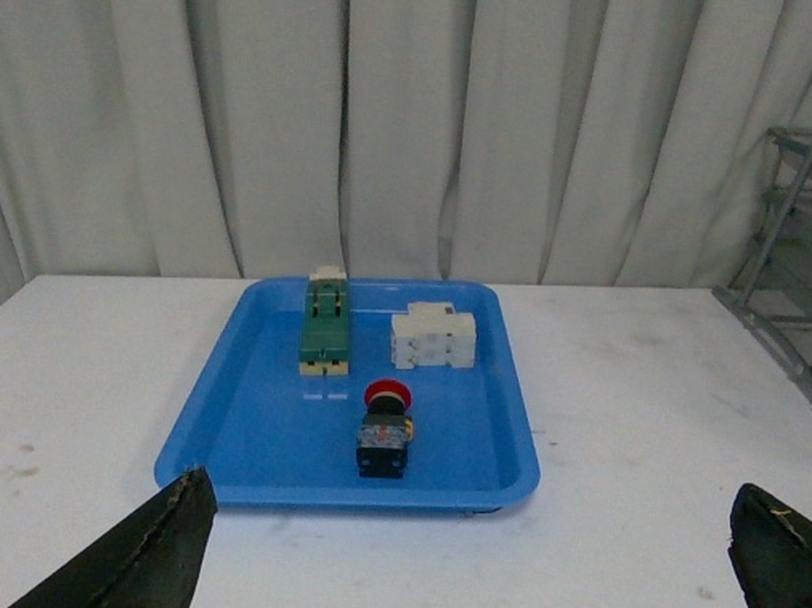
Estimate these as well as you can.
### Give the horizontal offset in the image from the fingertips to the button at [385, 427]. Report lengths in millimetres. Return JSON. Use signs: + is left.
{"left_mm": 21}

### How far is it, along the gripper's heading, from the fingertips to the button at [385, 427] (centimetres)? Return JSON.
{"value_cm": 29.7}

